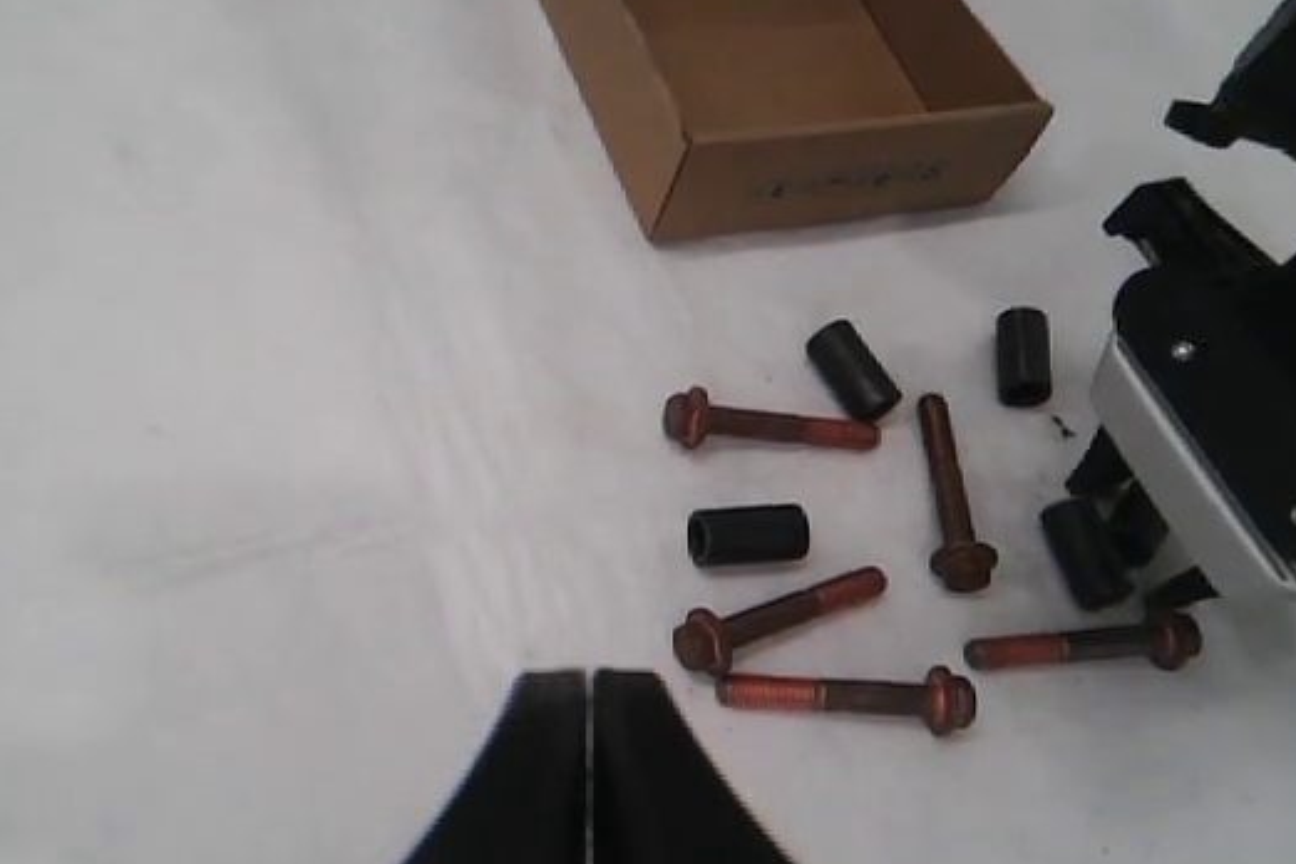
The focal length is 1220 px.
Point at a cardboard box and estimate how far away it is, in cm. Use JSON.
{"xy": [780, 60], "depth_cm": 50.6}
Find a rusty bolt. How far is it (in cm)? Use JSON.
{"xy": [1165, 639], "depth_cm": 38.2}
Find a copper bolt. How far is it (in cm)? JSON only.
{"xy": [708, 639], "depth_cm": 34.7}
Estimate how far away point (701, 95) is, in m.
0.484
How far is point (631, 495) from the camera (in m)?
0.385
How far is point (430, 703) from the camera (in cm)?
34.3
